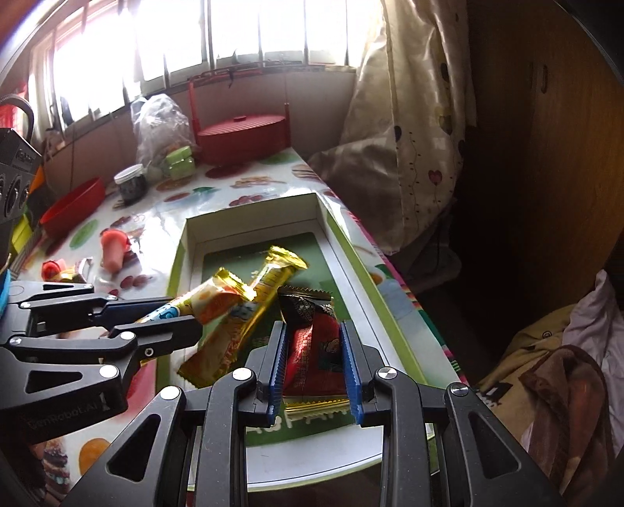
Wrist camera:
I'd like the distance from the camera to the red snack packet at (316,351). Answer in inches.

4.0 inches.

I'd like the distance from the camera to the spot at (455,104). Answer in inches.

15.9 inches.

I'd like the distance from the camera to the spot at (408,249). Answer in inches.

23.2 inches.

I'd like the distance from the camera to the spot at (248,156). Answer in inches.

17.6 inches.

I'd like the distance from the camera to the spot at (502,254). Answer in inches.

23.7 inches.

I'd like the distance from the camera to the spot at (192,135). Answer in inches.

17.9 inches.

